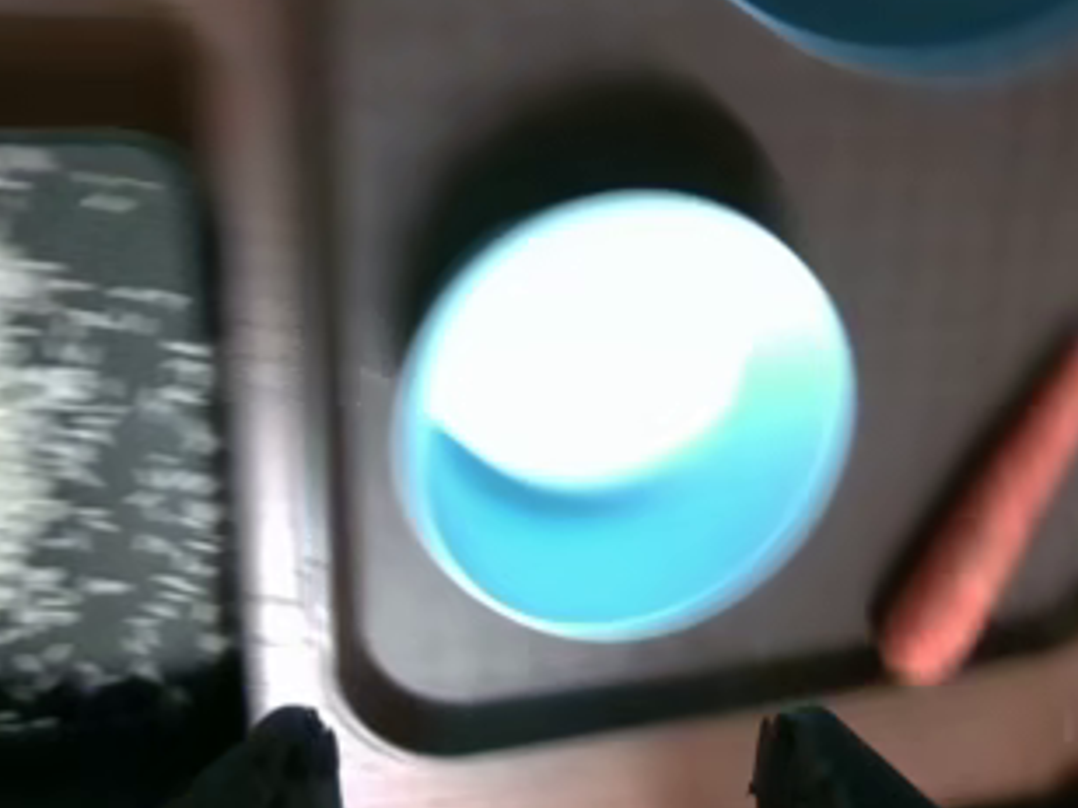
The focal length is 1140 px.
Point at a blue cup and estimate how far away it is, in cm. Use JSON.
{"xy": [624, 397], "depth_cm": 33.9}
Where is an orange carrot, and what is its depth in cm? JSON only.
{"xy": [936, 620], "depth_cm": 37.3}
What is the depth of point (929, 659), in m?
0.377
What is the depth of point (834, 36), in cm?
27.8
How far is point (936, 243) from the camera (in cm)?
35.5
